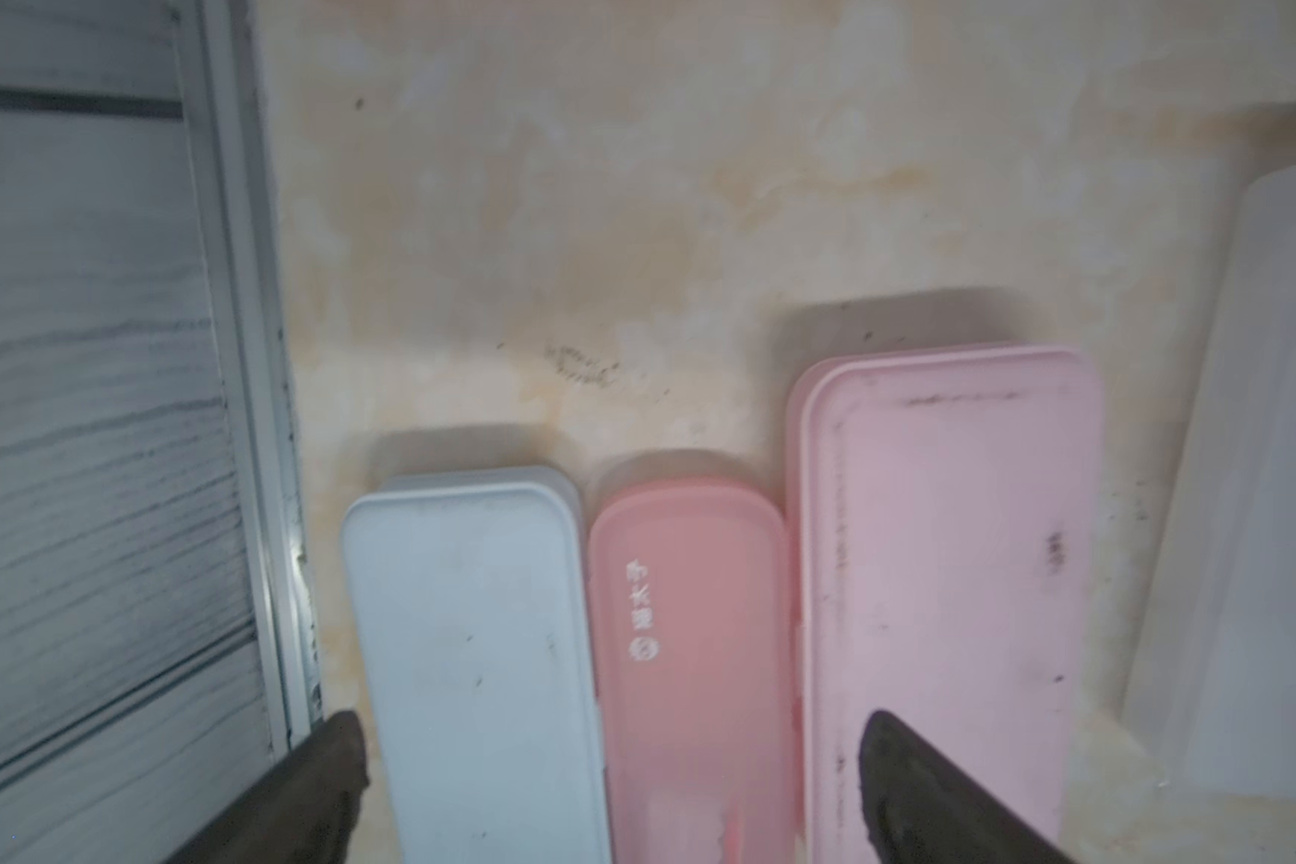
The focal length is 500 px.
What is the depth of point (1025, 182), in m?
0.165
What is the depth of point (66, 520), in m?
0.200
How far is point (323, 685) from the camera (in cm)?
23.6
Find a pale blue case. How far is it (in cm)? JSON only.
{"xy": [473, 667], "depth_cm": 19.3}
